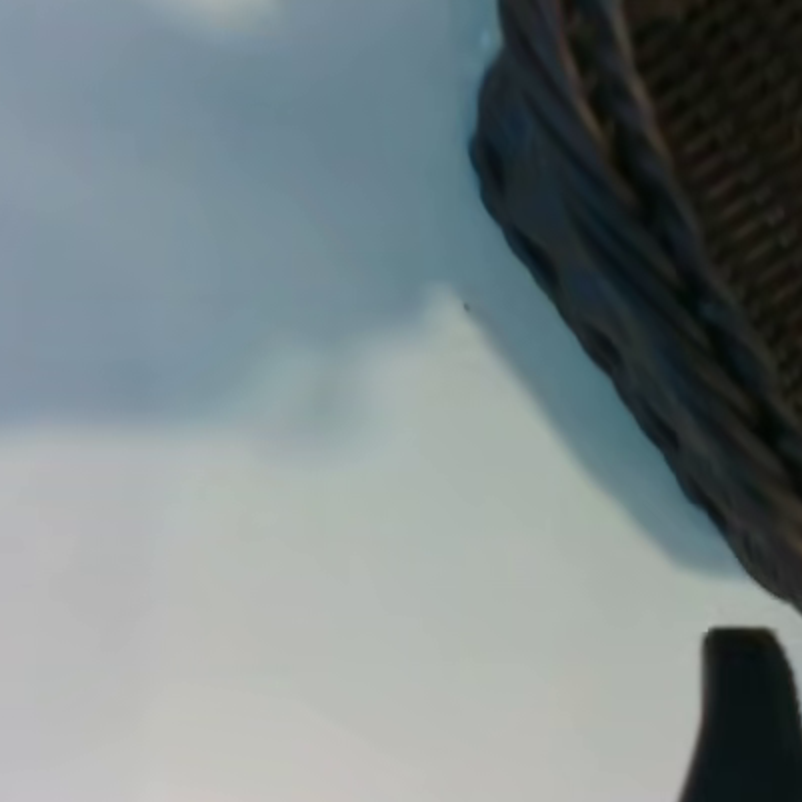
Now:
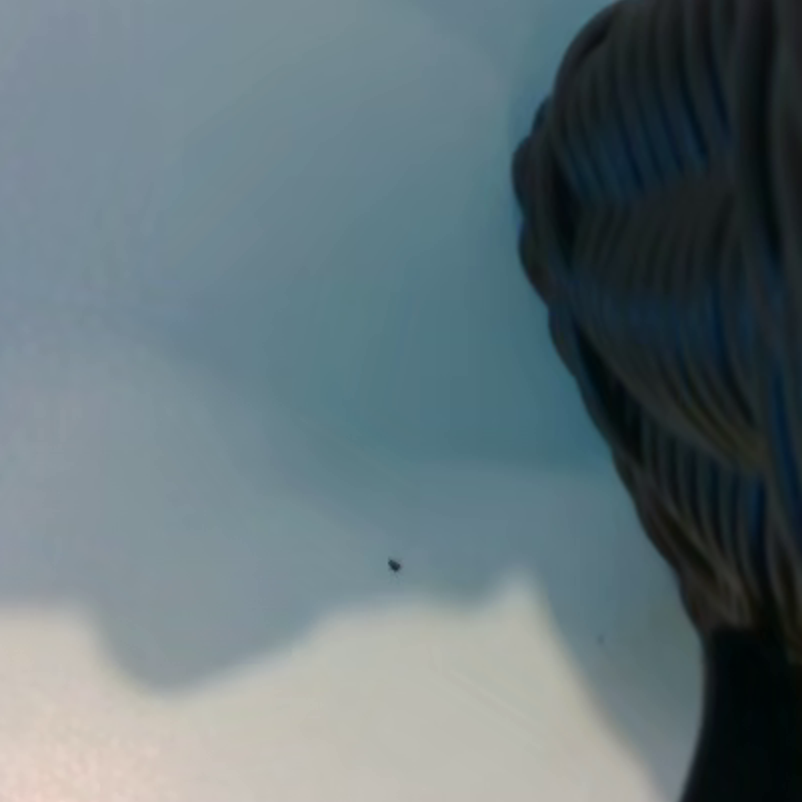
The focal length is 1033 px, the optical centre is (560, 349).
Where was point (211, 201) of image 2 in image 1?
[275, 144]
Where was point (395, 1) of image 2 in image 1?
[360, 25]
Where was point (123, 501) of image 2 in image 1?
[250, 312]
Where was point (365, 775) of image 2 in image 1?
[407, 470]
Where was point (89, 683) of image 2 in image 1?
[246, 414]
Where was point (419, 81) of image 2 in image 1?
[380, 68]
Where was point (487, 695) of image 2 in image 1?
[473, 423]
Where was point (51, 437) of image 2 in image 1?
[208, 278]
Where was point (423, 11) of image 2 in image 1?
[376, 28]
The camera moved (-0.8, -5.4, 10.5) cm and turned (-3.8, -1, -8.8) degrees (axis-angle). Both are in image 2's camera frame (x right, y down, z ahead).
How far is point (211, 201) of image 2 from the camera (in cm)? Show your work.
In image 1: (275, 144)
Lens distortion: small
Without the rotation = (275, 144) rotated by (3.8, 1, 8.8) degrees = (330, 32)
Parallax in y = 32 - 201 = -169 px
Pixels from centre = 32 - 349 = -317 px
Depth = (focal length × move down - pixels from centre × move ahead) / parallax = (1033 × (-5.4) - (-317) × 10.5) / (-169) = (-5578.2 - (-3328.5)) / (-169) = -2249.7 / (-169) = 13.3 cm
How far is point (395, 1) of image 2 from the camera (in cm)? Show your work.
In image 1: (360, 25)
Lens distortion: small
Without the rotation = (360, 25) rotated by (3.8, 1, 8.8) degrees = (432, -77)
Parallax in y = -77 - 1 = -78 px
Pixels from centre = -77 - 349 = -426 px
Depth = (focal length × move down - pixels from centre × move ahead) / parallax = (1033 × (-5.4) - (-426) × 10.5) / (-78) = (-5578.2 - (-4473)) / (-78) = -1105.2 / (-78) = 14.2 cm
